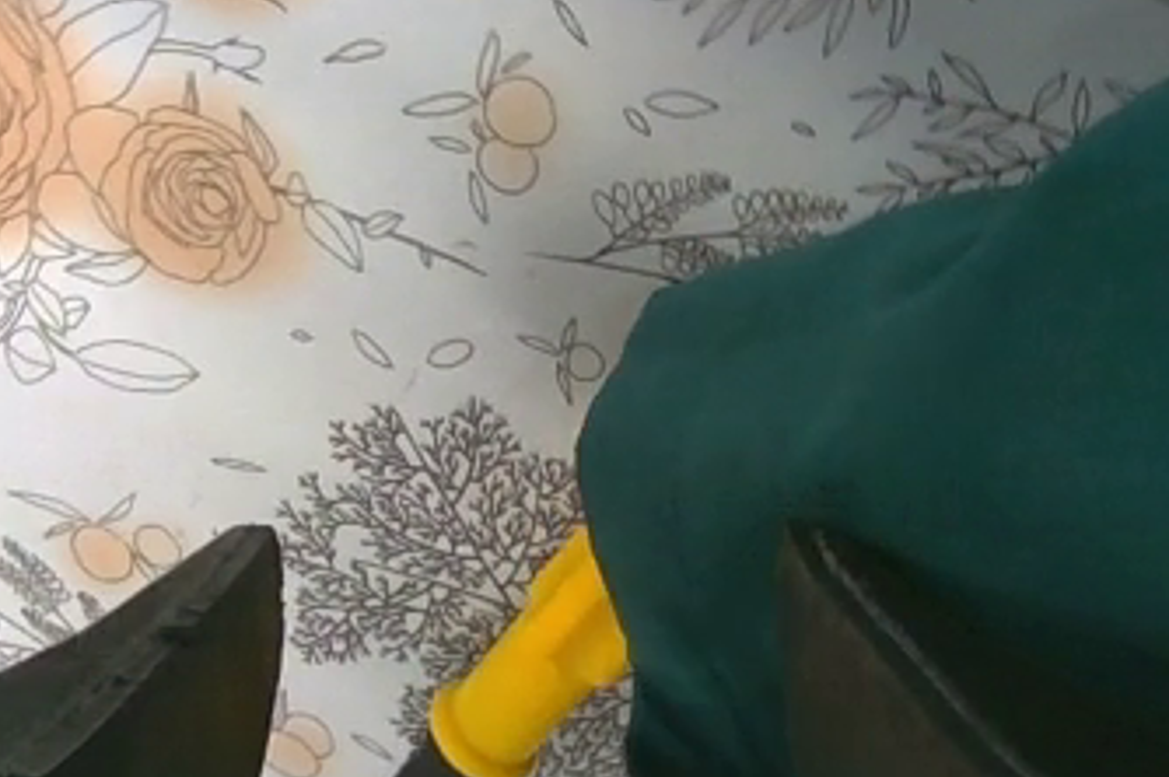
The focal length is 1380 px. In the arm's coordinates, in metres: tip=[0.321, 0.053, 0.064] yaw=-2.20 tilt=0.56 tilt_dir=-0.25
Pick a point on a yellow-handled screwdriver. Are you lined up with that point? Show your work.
Yellow-handled screwdriver: at (558, 649)
Where the gripper would land: (617, 387)
Error right in the picture ~ -0.001 m
Error up in the picture ~ -0.026 m
Picture right, in the arm's axes = (cos(yaw), sin(yaw)) = (cos(-2.20), sin(-2.20)) = (-0.589, -0.808)
Picture up, in the arm's axes = (-sin(yaw), cos(yaw)) = (0.808, -0.589)
Move = error right * picture right + error up * picture up = -0.001 * (-0.589, -0.808) + (-0.026) * (0.808, -0.589) = (-0.020, 0.016) m
Target = tip + move = (0.321, 0.053) + (-0.020, 0.016) = (0.301, 0.069) m
Distance to move = sqrt((-0.020)**2 + 0.016**2) = 0.026 m
Lined up (within 0.02 m)? 0.026 >= 0.02, so no
